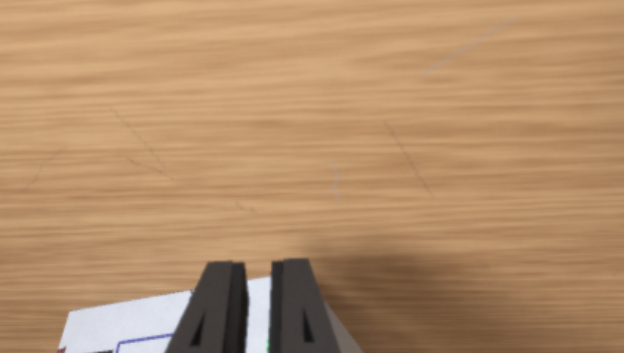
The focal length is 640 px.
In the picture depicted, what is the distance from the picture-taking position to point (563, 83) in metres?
0.101

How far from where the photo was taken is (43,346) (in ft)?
0.603

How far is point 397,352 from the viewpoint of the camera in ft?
0.591

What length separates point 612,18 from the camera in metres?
0.090

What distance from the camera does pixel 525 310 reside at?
159 millimetres

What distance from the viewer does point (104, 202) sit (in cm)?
12.9

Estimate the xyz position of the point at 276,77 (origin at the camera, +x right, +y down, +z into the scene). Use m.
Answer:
(-0.006, -0.016, 0.101)

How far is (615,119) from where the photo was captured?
10.7cm

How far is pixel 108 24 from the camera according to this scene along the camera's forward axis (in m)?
0.093

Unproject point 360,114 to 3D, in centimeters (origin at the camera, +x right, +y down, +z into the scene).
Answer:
(0.8, -1.1, 10.7)

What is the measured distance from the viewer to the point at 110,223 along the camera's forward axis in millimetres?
135

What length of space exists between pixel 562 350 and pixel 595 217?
0.204 ft

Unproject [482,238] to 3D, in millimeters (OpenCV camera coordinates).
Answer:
(36, 13, 135)
